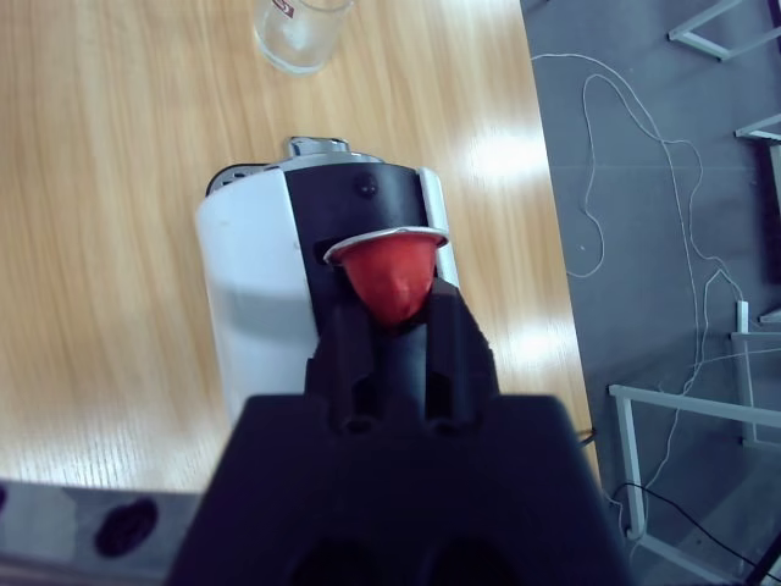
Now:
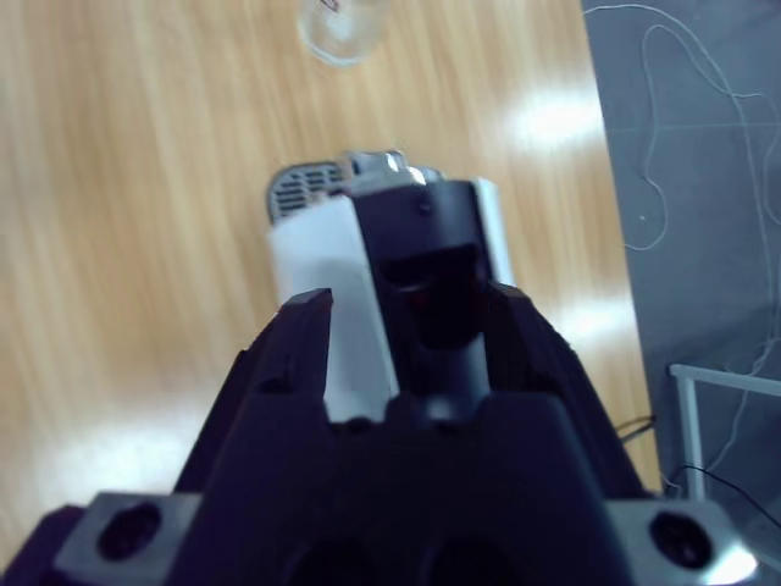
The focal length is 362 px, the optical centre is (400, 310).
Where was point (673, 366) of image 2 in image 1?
[611, 387]
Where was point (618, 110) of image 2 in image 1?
[561, 149]
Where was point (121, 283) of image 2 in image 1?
[34, 282]
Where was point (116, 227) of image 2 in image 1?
[33, 220]
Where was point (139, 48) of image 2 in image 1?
[79, 35]
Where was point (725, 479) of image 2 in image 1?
[662, 495]
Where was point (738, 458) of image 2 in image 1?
[673, 475]
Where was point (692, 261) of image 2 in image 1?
[627, 290]
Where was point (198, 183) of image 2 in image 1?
[131, 178]
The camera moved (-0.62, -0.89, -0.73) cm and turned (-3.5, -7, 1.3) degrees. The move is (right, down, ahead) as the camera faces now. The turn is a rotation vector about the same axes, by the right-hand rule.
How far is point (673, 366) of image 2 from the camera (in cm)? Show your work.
Same point in image 1: (611, 387)
Lens distortion: small
With the camera's turn undone = (611, 387) rotated by (3.5, 7, -1.3) degrees = (674, 364)
Shift in y = 364 - 366 = -2 px, too small to triangulate
Depth ≈ 154.4 cm
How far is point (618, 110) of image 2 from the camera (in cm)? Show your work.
Same point in image 1: (561, 149)
Lens distortion: small
With the camera's turn undone = (561, 149) rotated by (3.5, 7, -1.3) degrees = (619, 105)
Shift in y = 105 - 110 = -5 px, too small to triangulate
Depth ≈ 142.9 cm
